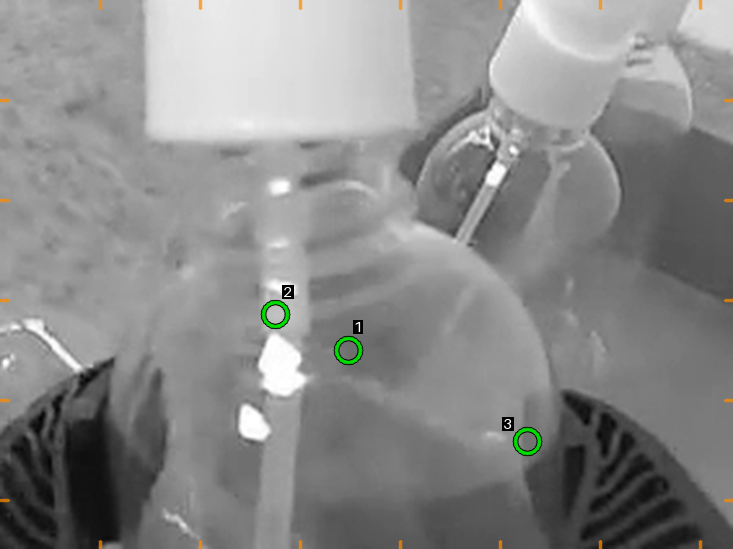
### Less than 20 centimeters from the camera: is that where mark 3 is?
Yes

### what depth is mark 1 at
It's about 10.1 centimeters away.

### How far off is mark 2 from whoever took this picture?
I'd estimate 10.0 centimeters.

